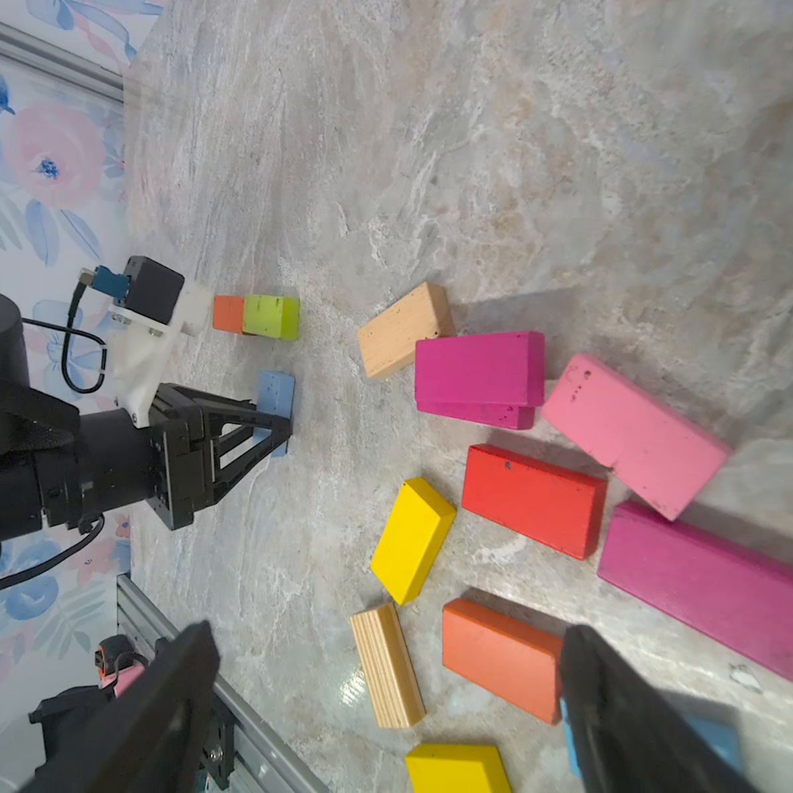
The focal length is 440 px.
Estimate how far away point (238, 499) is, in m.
0.415
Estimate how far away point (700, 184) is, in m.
0.162
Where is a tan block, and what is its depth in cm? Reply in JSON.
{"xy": [417, 318], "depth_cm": 24.0}
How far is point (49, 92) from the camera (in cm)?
65.4
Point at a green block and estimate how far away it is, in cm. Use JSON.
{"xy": [271, 315], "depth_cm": 34.2}
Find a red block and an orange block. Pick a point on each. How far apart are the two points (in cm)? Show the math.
Red block: at (540, 499), depth ~ 19.1 cm
Orange block: at (496, 651), depth ~ 20.8 cm
Offset in the image plane ~ 7.1 cm
Depth offset = 20.8 - 19.1 = 1.7 cm
Straight-line distance = sqrt(offset in the image plane**2 + depth offset**2) = sqrt(7.1**2 + 1.7**2) = 7.3 cm
